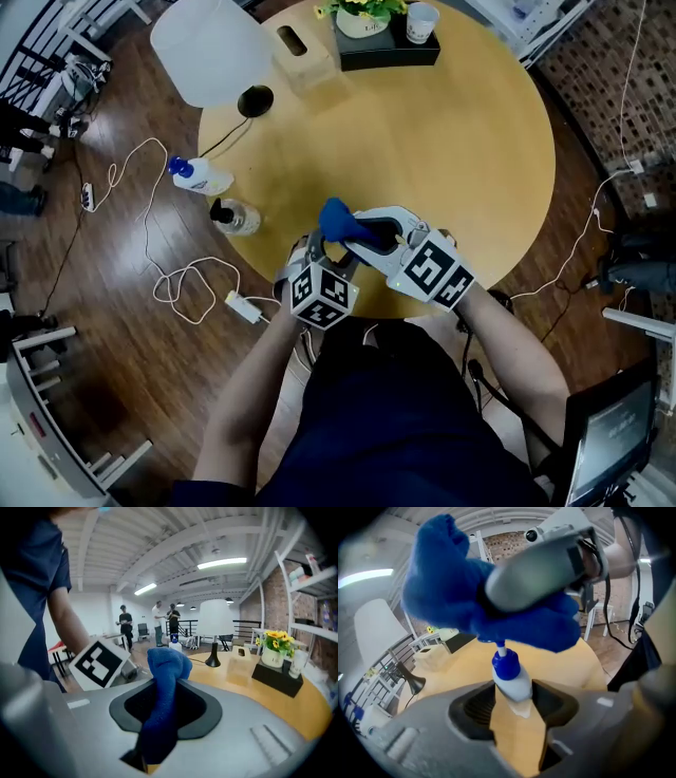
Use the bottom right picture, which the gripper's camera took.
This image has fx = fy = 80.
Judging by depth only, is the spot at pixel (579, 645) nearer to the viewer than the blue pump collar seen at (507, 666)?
No.
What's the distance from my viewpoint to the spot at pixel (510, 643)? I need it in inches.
Somewhere near 14.5 inches.
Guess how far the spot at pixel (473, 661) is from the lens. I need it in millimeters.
Estimated at 299 millimeters.
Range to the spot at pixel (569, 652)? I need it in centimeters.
It's roughly 24.2 centimeters from the lens.
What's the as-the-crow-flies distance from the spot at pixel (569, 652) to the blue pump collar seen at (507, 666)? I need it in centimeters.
I'd say 27.8 centimeters.
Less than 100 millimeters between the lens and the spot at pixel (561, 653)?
No.
